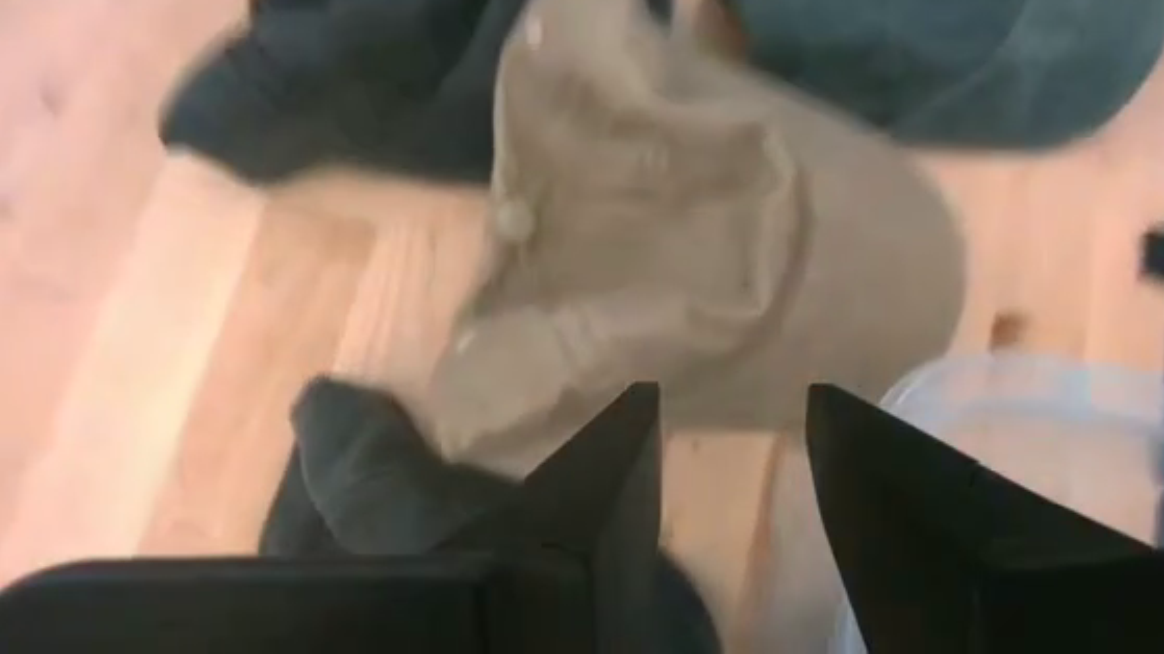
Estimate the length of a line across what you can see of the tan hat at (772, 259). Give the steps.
Real size: about 18.6 cm
Edges: (491, 185), (960, 309)
Apparent size = sqrt((960 - 491)^2 + (309 - 185)^2) = 485 px
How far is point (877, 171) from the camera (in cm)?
26.5
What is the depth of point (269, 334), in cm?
27.1
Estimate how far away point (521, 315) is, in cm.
23.1
